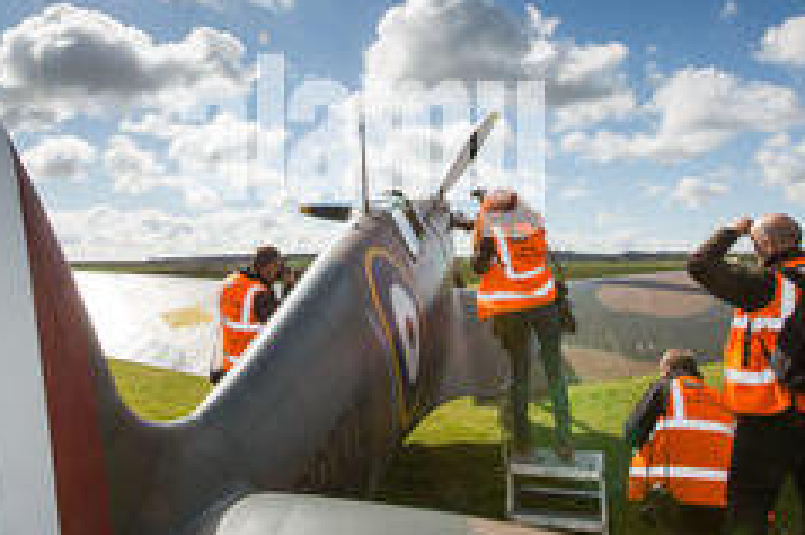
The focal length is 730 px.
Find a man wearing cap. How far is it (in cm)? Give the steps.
Location: (522, 306)
Endpoints: (498, 191), (563, 458)
Size in pixels = sqrt((563 - 498)^2 + (458 - 191)^2) = 275 px
Actual size ≈ 174.1 cm
Distance = focal length * actual size / size in pixels = 730 * 174.1 / 275 = 462.2 cm
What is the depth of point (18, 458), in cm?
173.5
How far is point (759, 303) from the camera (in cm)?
332.7
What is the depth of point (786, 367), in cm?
315.1
